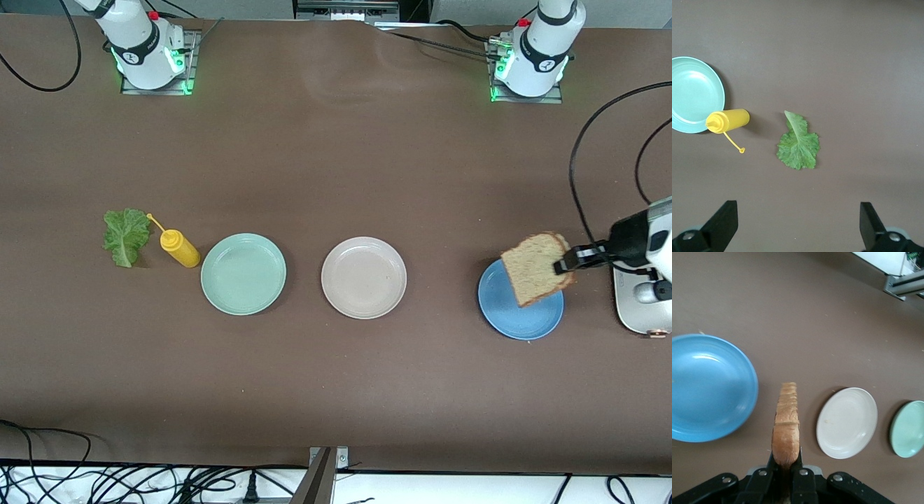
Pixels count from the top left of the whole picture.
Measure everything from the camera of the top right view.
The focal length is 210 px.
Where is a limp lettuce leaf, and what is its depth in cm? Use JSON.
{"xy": [797, 145], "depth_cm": 56.3}
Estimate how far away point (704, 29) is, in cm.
54.1
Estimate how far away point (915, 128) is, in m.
0.566
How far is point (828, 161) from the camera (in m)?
0.588
